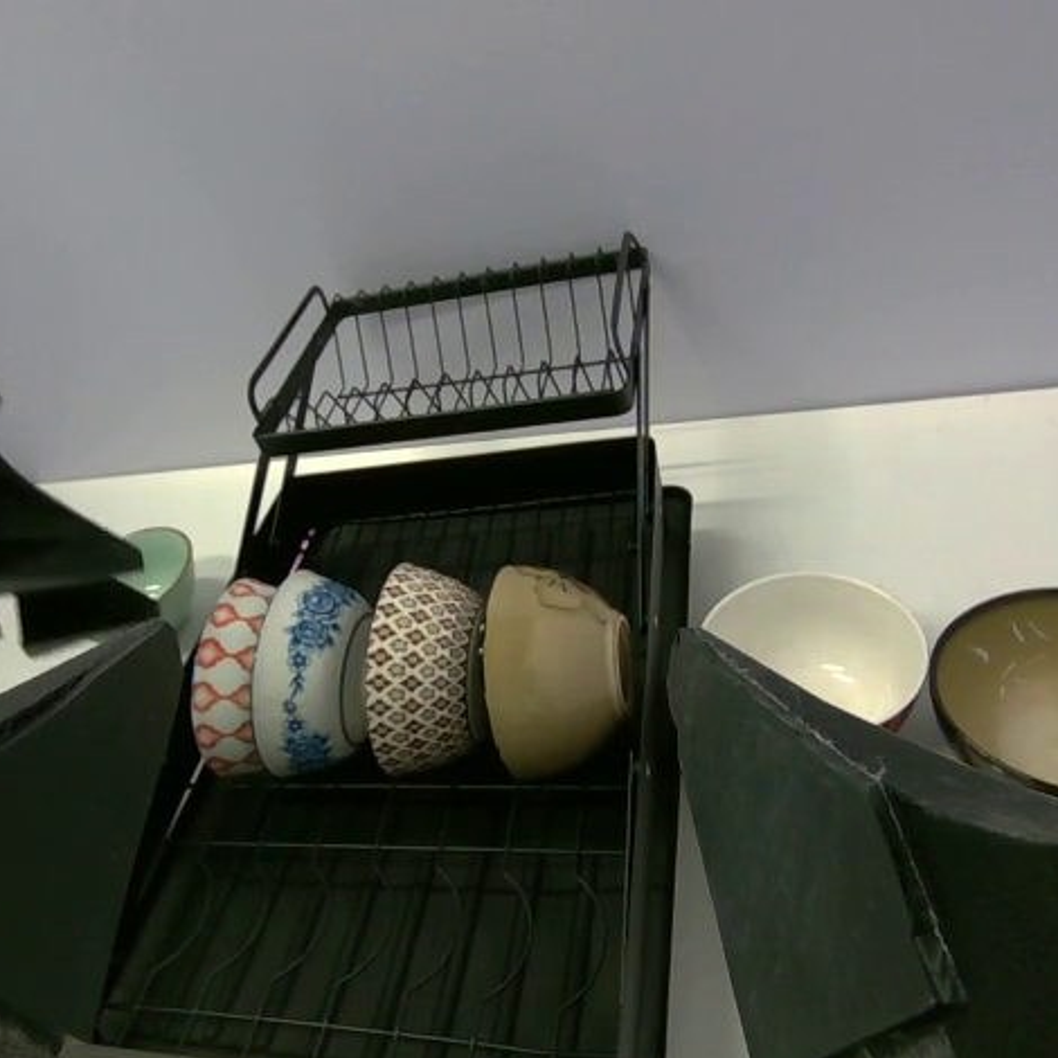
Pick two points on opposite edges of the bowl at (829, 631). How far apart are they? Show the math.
Actual span ≈ 10.6 cm
Opposite edges: (743, 587), (922, 682)
Span in the image = sqrt((922 - 743)^2 + (682 - 587)^2) = 203 px
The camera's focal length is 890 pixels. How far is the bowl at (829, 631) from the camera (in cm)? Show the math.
Distance = focal length * actual span / span in the image = 890 * 10.6 / 203 = 46.5 cm
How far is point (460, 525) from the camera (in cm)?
67.2
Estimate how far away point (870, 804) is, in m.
0.077
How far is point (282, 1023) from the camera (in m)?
0.436
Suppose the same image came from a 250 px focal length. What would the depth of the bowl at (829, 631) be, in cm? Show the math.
Distance = focal length * actual span / span in the image = 250 * 10.6 / 203 = 13.1 cm
